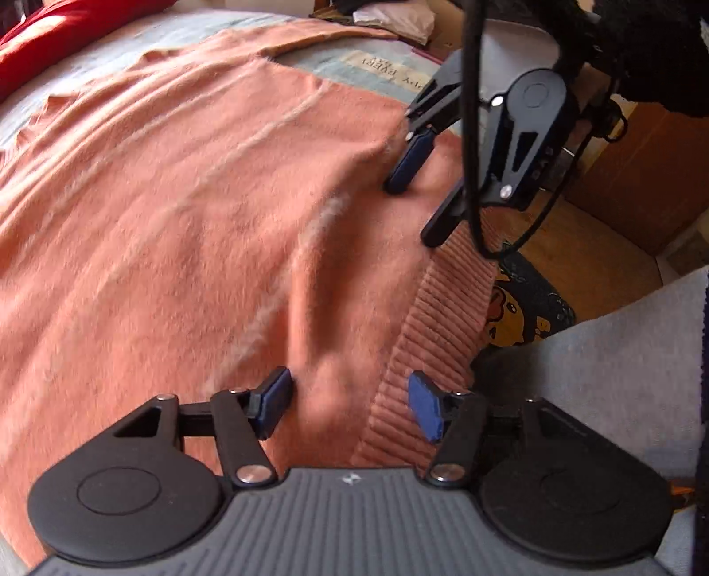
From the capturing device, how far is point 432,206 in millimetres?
238

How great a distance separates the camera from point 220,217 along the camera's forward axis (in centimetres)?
18.8

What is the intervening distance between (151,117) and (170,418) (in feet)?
0.892

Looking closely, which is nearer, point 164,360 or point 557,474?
point 557,474

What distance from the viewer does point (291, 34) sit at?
385 mm

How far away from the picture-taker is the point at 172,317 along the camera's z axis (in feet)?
0.508

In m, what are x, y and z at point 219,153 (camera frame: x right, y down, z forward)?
(-0.098, -0.109, 0.214)

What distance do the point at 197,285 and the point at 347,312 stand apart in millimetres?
83

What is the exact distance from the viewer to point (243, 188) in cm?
20.1

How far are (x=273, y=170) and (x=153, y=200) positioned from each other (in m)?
0.086

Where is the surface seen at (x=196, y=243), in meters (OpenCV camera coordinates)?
(-0.091, -0.033, 0.177)

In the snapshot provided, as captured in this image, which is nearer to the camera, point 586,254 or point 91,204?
point 91,204

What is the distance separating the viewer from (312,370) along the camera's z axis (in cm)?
15.6

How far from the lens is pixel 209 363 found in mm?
148

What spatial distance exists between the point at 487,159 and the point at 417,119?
9.0cm

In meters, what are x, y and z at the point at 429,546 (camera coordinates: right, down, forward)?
(0.013, 0.040, 0.042)

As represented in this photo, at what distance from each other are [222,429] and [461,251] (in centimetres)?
19.8

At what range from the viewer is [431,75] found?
402mm

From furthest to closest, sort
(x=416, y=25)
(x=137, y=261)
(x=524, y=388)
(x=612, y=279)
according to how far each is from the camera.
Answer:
(x=612, y=279), (x=416, y=25), (x=524, y=388), (x=137, y=261)

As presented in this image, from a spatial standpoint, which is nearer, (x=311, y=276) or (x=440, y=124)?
(x=311, y=276)

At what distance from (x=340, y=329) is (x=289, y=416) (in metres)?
0.052

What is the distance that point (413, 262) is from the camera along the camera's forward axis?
20.5 centimetres

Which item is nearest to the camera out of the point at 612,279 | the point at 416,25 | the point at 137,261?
the point at 137,261
